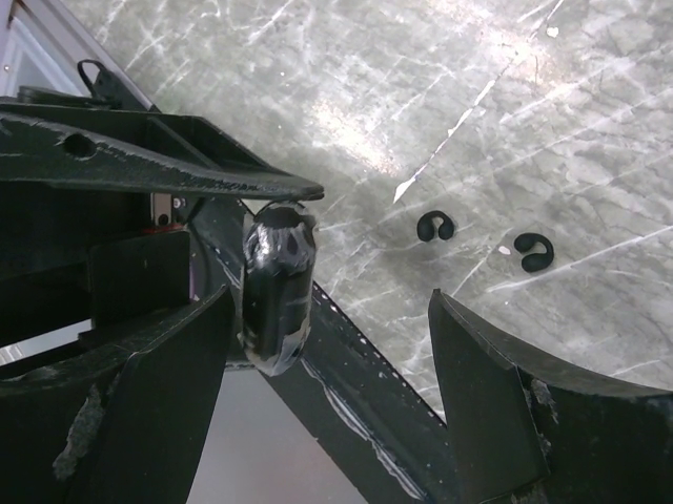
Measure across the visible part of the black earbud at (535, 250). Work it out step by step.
True size ~ 2.5 cm
Edge pixels: (529, 233), (542, 269)
Size in the image = sqrt((542 - 529)**2 + (269 - 233)**2) = 38 px
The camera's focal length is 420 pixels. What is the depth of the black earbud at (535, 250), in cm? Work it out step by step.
Distance from the camera = focal length * true size / size in the image = 420 * 2.5 / 38 = 27.6 cm
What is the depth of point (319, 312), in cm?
37.3
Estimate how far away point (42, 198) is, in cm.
15.2
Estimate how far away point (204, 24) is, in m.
0.388
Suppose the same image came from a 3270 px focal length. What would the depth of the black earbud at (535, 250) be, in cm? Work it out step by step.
Distance from the camera = focal length * true size / size in the image = 3270 * 2.5 / 38 = 215.1 cm
